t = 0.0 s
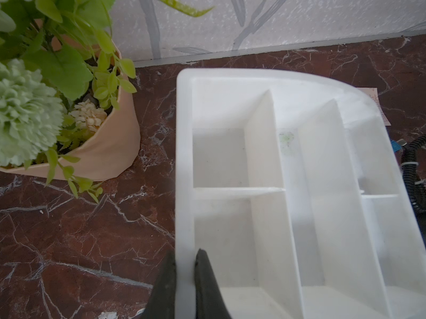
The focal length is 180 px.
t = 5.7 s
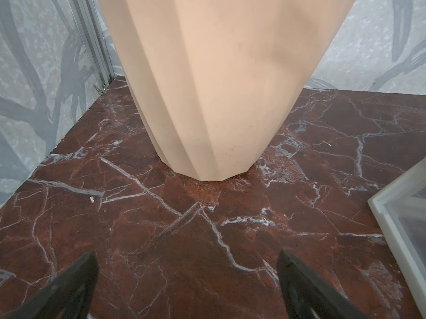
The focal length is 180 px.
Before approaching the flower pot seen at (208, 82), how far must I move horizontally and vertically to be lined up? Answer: 14 mm to the right and 77 mm up
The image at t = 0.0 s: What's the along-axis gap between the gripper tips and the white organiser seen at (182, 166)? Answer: approx. 28 mm
